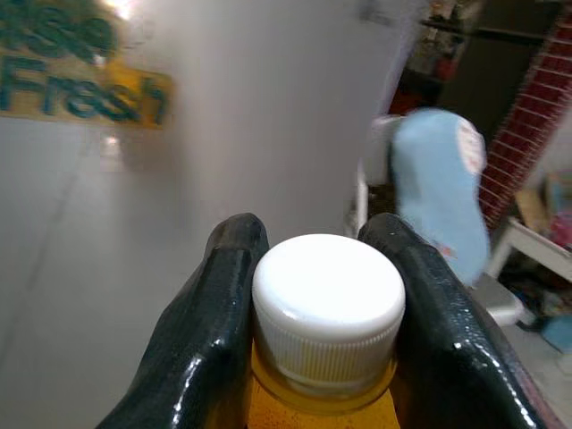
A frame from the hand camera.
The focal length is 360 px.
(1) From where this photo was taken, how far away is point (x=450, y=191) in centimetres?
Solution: 94.0cm
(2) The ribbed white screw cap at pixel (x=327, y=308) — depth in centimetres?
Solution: 6.0cm
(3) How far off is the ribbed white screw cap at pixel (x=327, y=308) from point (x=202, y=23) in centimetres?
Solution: 26.8cm
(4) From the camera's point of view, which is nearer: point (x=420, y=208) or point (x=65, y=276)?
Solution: Point (x=65, y=276)
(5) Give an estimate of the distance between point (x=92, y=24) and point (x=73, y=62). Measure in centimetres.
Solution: 2.8cm
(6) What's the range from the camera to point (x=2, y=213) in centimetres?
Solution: 27.2cm
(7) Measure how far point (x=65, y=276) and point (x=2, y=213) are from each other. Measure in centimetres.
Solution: 7.7cm
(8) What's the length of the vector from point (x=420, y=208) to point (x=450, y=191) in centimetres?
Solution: 10.8cm
